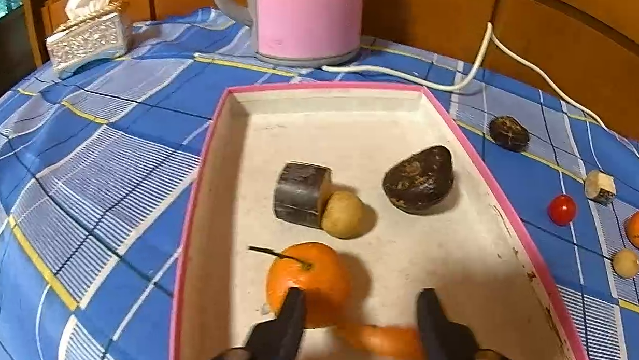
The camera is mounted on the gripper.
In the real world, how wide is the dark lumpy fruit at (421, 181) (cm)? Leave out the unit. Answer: 4.6
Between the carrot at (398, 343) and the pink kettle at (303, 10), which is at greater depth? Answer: pink kettle
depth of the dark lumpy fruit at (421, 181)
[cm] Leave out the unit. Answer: 19.3
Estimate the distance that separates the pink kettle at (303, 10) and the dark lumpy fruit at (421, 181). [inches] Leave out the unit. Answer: 10.1
